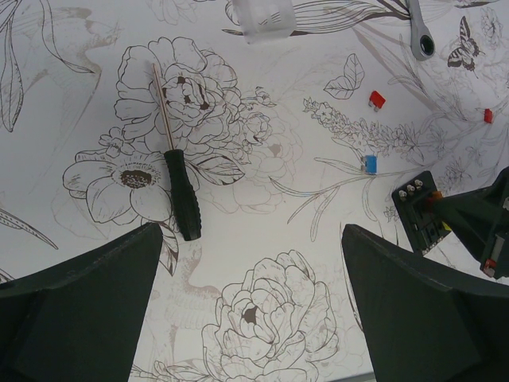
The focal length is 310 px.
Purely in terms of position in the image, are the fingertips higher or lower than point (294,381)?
Higher

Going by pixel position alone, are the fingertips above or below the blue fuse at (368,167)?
Below

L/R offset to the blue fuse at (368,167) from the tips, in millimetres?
Right by 132 mm

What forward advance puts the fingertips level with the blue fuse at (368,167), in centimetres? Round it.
16 cm

